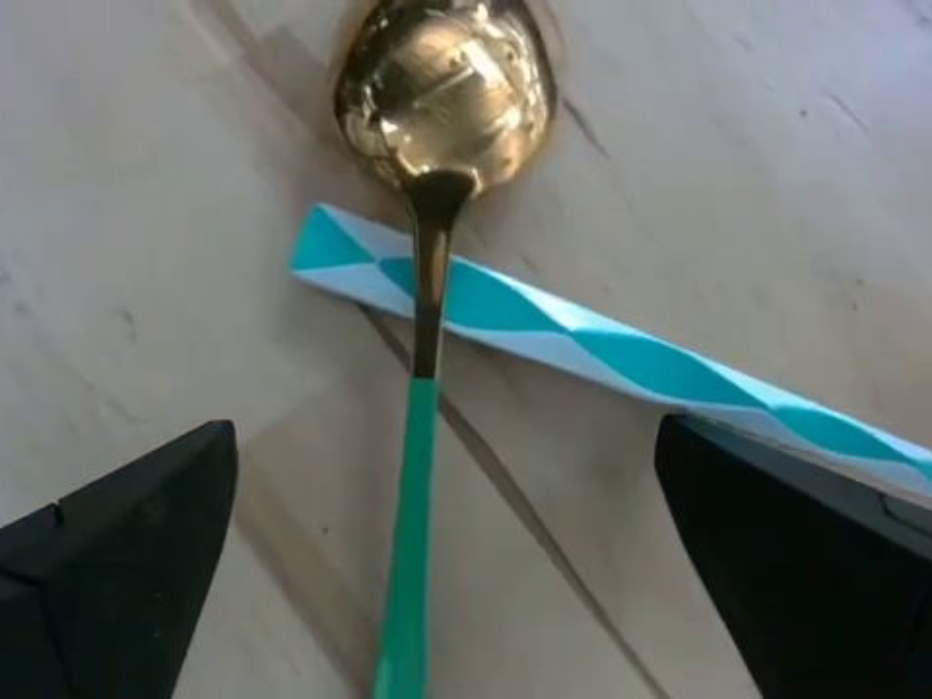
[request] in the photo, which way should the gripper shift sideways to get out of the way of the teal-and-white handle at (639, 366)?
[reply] left
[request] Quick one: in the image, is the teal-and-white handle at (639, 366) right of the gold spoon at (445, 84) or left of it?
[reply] right
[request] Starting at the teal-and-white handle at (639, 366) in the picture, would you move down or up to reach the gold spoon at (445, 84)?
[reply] up
